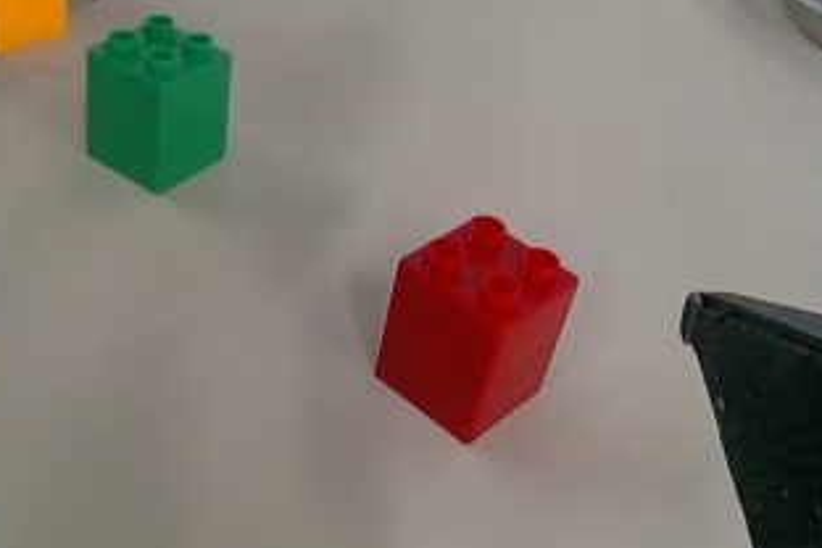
Input: If you scatter-plot the objects' pixel coordinates on matplotlib's default y-up axes without inverting them, which of the red cube near column 480, row 301 or the green cube near column 159, row 80 is plotted higher?
Output: the red cube
Input: If a tracker's offset is estimated x minus true x (rightward positive), and it put the estimate on the red cube near column 480, row 301 when the truth was the green cube near column 159, row 80, is the offset positive or negative?
Output: positive
Input: To decrease the gap between the red cube near column 480, row 301 and the green cube near column 159, row 80 by moving only the red cube near column 480, row 301, do I sweep it right or left in the image?
Output: left
